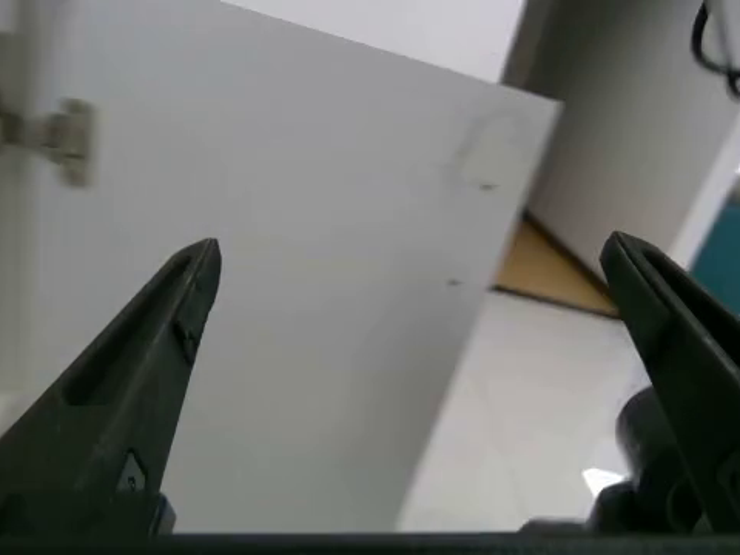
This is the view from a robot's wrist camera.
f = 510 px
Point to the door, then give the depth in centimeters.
(319,154), 40.6 centimeters

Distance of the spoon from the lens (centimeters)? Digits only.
Spoon not visible.

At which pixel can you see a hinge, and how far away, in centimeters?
(11,124), 35.4 centimeters

